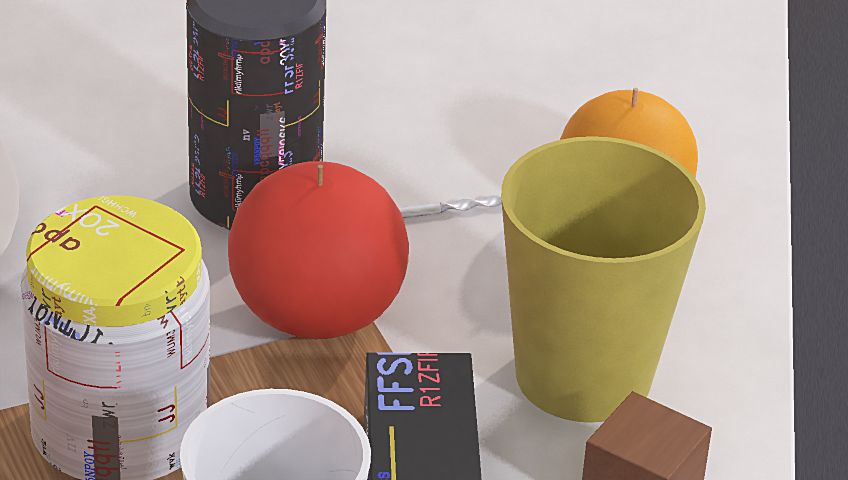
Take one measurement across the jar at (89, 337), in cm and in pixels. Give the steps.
Physical size ≈ 7.8 cm
Endpoints: (24, 338), (209, 336)
Size in pixels = √((209 − 24)² + (338 − 336)²) = 185 px
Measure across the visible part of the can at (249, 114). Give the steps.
Physical size ≈ 6.5 cm
Endpoints: (188, 114), (323, 114)
Size in pixels = 323 − 188 = 135 px
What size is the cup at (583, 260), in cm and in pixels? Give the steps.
Physical size ≈ 12.8 cm
Endpoints: (538, 407), (622, 139)
Size in pixels = √((622 − 538)² + (407 − 139)²) = 281 px
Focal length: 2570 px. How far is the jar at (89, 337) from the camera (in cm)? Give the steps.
Distance = focal length × physical size ÷ size in pixels = 2570 × 7.8 ÷ 185 = 108.4 cm
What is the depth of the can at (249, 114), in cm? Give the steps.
Distance = focal length × physical size ÷ size in pixels = 2570 × 6.5 ÷ 135 = 123.7 cm
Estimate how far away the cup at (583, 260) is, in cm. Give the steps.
Distance = focal length × physical size ÷ size in pixels = 2570 × 12.8 ÷ 281 = 117.1 cm
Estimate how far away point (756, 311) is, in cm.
123.6
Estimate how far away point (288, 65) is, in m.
1.202
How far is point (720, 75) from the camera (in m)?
1.389
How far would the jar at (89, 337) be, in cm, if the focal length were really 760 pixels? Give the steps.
Distance = focal length × physical size ÷ size in pixels = 760 × 7.8 ÷ 185 = 32.0 cm
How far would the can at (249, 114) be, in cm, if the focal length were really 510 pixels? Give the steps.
Distance = focal length × physical size ÷ size in pixels = 510 × 6.5 ÷ 135 = 24.6 cm
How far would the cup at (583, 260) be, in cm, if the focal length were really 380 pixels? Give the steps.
Distance = focal length × physical size ÷ size in pixels = 380 × 12.8 ÷ 281 = 17.3 cm
